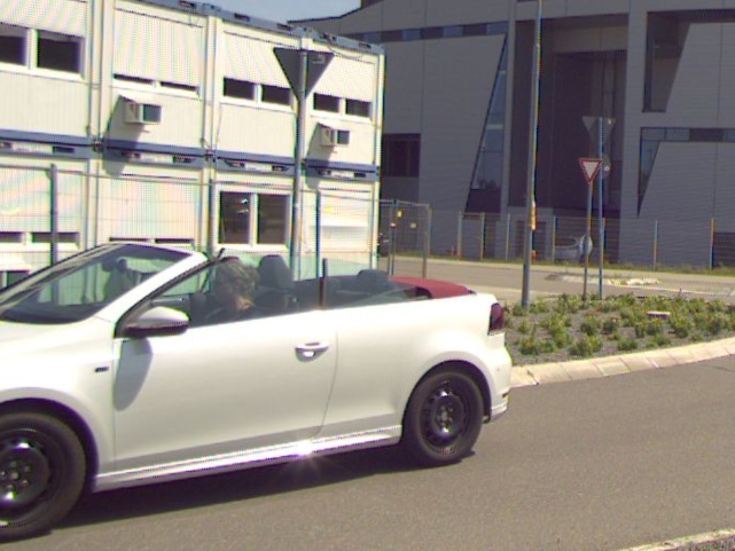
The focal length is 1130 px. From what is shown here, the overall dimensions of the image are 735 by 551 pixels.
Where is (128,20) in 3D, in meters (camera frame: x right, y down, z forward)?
(-4.12, -4.39, 21.47)

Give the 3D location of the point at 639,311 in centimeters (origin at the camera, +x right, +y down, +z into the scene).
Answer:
(451, 59, 1840)

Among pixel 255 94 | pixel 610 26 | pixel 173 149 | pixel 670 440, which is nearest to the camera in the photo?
pixel 670 440

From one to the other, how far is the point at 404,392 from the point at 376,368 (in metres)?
0.31

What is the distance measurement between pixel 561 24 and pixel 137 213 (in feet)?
164

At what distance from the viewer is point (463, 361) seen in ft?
24.2

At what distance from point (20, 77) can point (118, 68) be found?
377cm

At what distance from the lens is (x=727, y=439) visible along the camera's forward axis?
24.5 ft

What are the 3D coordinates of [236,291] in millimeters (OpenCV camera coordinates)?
(-677, 83, 6474)

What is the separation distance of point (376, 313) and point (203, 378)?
1199 mm

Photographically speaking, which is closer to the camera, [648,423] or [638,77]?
[648,423]

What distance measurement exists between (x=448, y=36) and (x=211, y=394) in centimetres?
6492

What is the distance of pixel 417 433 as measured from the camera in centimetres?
790

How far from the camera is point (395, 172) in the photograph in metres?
79.1

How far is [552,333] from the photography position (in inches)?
310

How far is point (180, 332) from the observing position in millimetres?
6289

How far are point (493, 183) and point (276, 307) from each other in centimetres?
6124

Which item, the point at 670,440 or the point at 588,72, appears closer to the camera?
the point at 670,440

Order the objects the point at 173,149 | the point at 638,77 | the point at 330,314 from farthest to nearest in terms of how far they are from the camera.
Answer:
the point at 638,77 > the point at 173,149 > the point at 330,314

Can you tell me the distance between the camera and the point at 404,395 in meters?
7.10

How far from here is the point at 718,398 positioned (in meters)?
9.36

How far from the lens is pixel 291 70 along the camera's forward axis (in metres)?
11.3
